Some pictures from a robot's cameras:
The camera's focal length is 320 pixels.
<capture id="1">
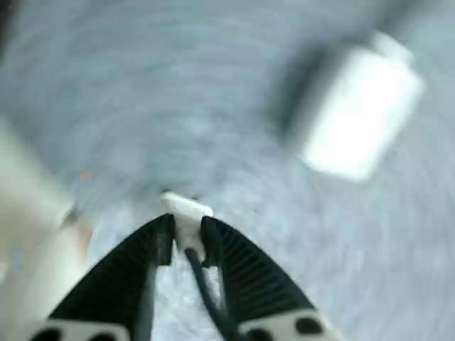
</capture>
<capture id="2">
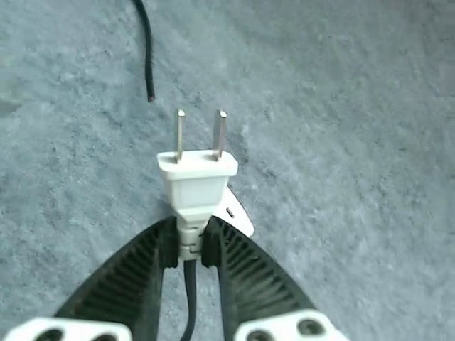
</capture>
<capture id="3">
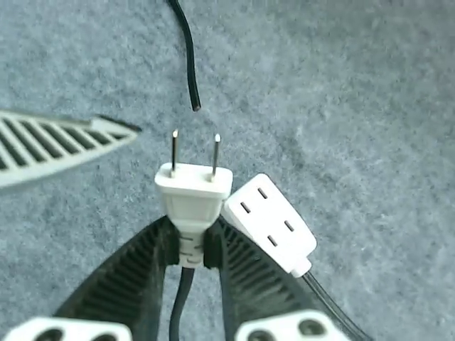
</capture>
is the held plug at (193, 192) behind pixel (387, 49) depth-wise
No.

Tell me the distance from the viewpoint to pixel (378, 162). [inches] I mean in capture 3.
8.7

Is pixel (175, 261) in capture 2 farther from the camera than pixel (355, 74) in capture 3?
No.

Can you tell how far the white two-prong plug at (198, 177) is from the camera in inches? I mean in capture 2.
4.2

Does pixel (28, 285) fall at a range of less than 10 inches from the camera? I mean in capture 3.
Yes.

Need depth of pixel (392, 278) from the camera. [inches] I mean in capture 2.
9.0

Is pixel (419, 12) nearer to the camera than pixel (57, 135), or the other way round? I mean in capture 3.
pixel (57, 135)

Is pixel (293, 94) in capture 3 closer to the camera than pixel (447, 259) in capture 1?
No.

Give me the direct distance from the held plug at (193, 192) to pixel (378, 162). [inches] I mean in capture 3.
6.8

